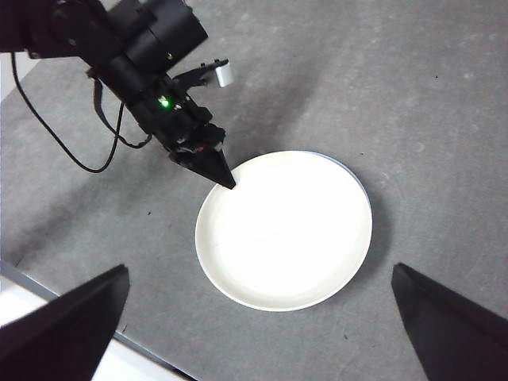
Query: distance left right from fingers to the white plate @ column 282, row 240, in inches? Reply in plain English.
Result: Lining my fingers up with the white plate @ column 282, row 240 takes a sideways move of 1.1 inches to the right.
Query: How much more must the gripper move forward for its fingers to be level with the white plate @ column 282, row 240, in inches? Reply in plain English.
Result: Projected onto the approach axis, the distance from the fingertips to the white plate @ column 282, row 240 comes to 11.6 inches.
